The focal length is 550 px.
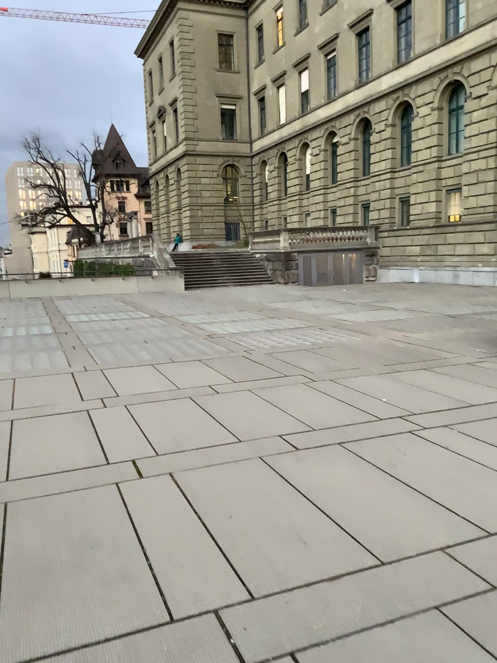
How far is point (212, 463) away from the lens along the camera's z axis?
4328 mm

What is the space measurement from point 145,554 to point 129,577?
0.23 meters

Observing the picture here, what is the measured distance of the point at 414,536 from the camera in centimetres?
318

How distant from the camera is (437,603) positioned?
256 centimetres

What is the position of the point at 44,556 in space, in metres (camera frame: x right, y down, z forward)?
(-1.12, 1.28, 3.03)

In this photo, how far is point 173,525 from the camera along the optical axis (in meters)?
3.37

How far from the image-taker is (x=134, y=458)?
447 centimetres

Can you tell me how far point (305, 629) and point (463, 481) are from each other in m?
2.01

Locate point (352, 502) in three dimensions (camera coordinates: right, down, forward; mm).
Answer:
(689, 1174, 3621)

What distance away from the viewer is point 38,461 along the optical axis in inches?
175

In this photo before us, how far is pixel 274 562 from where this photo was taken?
2.93m

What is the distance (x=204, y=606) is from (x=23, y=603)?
34.2 inches

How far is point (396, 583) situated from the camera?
272cm

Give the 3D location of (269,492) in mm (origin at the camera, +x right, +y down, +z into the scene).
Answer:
(151, 1161, 3801)

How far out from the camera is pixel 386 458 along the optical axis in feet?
14.3
